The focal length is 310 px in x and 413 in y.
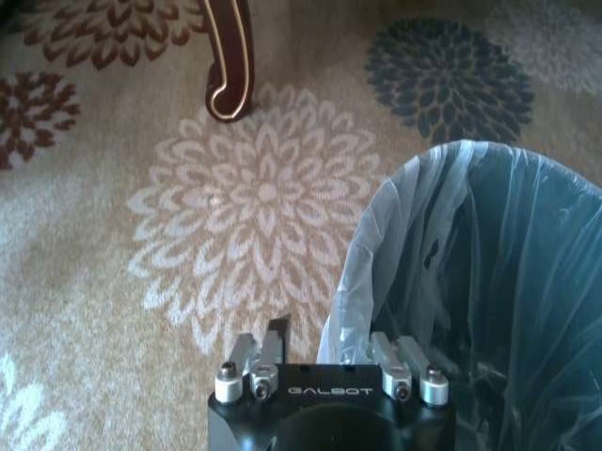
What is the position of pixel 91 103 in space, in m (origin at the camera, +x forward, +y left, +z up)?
(0.665, 0.466, 0.204)

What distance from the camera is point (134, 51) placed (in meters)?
0.764

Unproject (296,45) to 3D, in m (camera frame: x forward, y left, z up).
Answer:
(0.764, 0.020, 0.343)

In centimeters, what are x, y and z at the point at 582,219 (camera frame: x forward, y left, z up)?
(22.0, -20.1, 0.5)

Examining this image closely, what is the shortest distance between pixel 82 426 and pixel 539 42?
1131 mm

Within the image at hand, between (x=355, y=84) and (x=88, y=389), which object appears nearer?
(x=88, y=389)

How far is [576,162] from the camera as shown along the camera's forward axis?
616 millimetres

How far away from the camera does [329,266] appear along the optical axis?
20.14 inches

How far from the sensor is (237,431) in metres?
0.115

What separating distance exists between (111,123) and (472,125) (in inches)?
30.17

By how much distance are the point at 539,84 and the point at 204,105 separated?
2.557 ft

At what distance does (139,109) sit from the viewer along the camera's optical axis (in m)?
0.663

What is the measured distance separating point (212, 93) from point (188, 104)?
71 mm

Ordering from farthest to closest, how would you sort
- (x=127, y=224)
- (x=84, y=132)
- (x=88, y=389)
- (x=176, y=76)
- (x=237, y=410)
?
(x=176, y=76), (x=84, y=132), (x=127, y=224), (x=88, y=389), (x=237, y=410)

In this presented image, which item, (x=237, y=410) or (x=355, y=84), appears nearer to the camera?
(x=237, y=410)

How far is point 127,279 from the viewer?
494mm

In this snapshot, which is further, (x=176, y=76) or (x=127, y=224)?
(x=176, y=76)

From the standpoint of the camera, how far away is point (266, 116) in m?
0.656

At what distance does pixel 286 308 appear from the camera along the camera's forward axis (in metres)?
0.481

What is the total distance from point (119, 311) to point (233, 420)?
44.0 centimetres

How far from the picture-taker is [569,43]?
0.793 meters

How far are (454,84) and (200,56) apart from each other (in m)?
0.616

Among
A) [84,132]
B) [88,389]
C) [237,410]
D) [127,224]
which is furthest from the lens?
[84,132]
